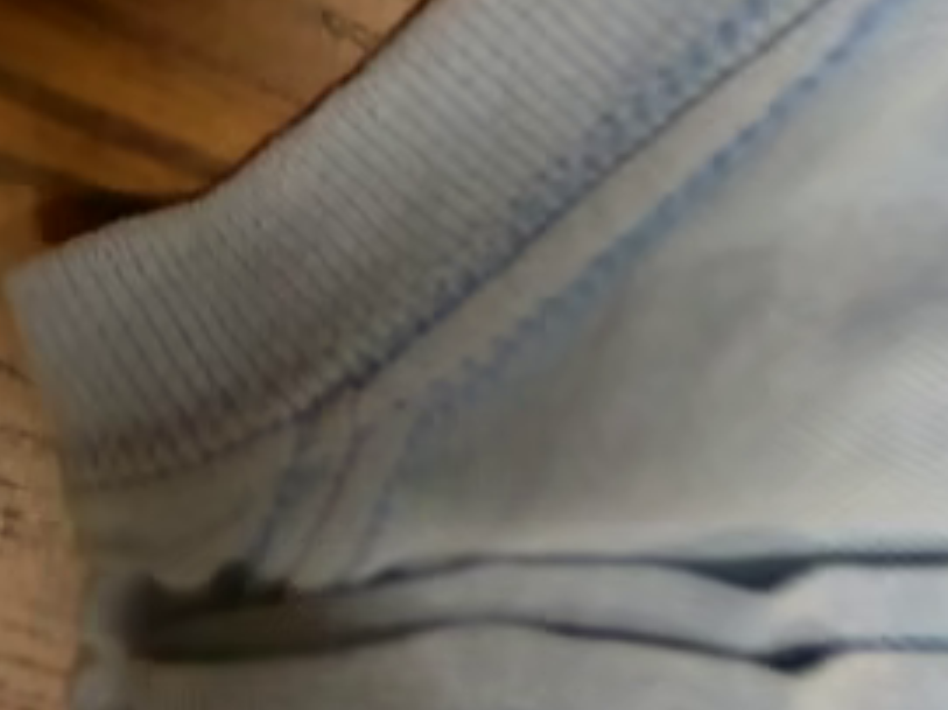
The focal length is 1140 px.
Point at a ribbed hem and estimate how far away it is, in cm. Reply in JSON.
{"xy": [218, 316], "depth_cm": 9.2}
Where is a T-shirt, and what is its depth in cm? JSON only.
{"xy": [753, 421], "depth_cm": 9.8}
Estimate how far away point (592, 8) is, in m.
0.08
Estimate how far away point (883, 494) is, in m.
0.10
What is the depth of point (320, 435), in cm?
9.8
